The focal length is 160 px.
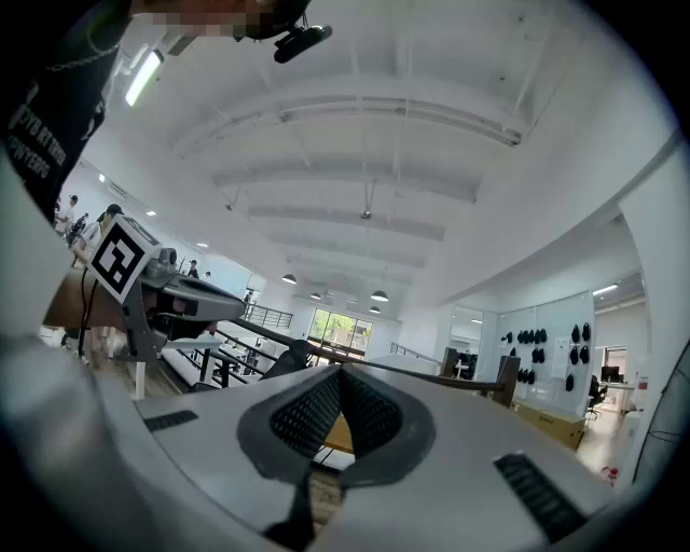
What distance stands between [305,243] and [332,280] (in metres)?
2.027

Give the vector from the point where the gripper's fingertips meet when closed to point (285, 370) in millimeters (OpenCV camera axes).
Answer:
(-428, 599, 949)

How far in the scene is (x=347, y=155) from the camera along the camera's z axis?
2184mm

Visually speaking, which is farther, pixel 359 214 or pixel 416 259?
pixel 416 259

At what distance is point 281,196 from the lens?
3573 mm

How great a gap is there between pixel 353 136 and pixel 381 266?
13.656ft

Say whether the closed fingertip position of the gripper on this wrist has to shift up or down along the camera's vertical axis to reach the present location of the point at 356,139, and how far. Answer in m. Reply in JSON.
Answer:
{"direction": "up", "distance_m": 2.051}

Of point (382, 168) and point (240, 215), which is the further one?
point (240, 215)

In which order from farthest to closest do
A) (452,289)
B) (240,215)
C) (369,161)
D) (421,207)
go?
(240,215) → (421,207) → (452,289) → (369,161)

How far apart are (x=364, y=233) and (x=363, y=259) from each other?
1.265m

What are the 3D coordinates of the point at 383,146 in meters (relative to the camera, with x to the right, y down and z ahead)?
(0.537, -1.899, 1.893)

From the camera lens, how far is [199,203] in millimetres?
3721

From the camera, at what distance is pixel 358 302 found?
6.272 m

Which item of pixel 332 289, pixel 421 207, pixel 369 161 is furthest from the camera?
pixel 332 289

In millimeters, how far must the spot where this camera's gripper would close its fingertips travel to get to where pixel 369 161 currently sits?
2856

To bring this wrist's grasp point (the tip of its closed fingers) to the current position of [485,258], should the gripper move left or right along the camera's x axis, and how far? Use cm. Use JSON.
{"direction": "right", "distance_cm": 176.3}

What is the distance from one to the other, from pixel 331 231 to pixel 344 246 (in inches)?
28.99

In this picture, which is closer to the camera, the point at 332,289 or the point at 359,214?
the point at 359,214

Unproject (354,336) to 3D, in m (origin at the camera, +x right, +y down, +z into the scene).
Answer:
(0.339, 2.159, 6.020)

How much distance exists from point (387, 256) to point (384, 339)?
3217 mm

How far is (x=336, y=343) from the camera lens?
596.8cm

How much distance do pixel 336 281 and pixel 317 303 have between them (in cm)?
119.4

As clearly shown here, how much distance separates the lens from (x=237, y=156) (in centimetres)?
241.7

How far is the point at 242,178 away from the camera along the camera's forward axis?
292.0 centimetres

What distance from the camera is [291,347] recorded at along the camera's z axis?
1.227 metres

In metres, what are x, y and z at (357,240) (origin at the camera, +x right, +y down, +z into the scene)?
(0.351, -1.140, 4.629)

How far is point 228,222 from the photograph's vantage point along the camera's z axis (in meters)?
4.683
